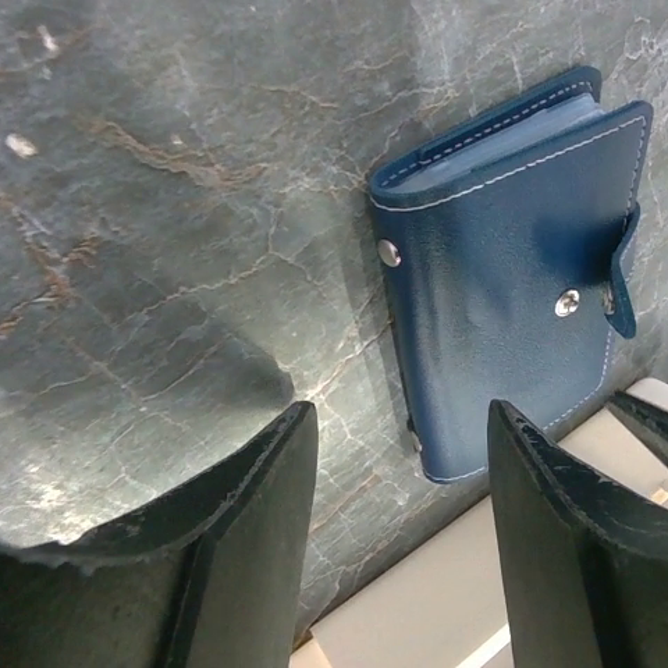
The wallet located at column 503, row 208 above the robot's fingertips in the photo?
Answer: yes
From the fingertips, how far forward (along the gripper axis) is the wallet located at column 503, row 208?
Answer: ~0.028 meters
